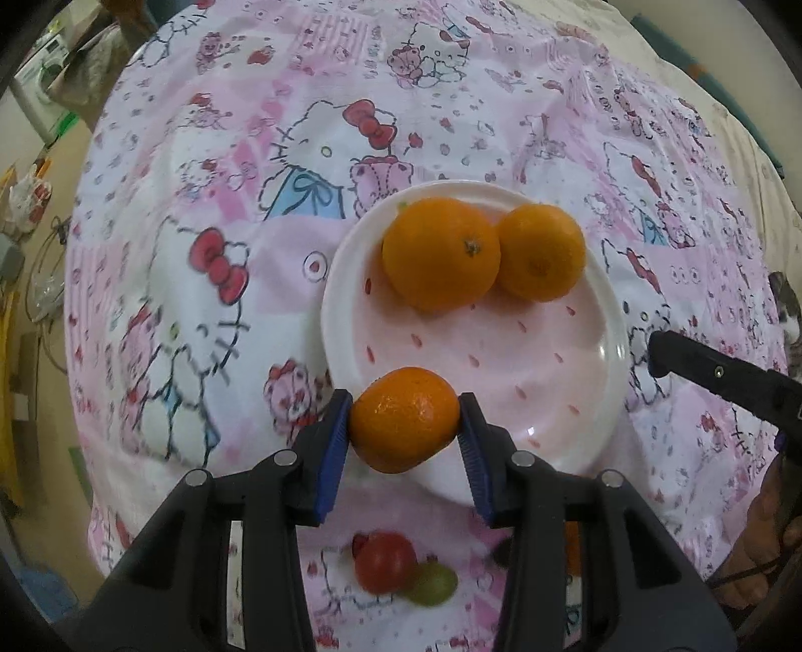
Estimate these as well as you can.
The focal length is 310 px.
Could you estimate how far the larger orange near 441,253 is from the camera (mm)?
141 mm.
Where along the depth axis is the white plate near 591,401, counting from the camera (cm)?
17 cm.
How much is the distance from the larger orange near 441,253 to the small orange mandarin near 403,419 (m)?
0.08 m.
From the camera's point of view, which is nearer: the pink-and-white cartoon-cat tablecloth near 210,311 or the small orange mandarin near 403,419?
The small orange mandarin.
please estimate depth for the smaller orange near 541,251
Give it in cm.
16 cm.
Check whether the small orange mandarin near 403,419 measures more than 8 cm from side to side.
No.
